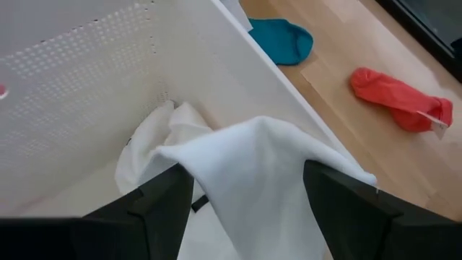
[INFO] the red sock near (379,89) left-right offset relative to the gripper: 20 cm right
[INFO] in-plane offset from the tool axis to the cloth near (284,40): 8 cm right / 6 cm up
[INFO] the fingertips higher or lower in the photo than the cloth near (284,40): lower
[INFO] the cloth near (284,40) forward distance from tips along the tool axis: 31 cm
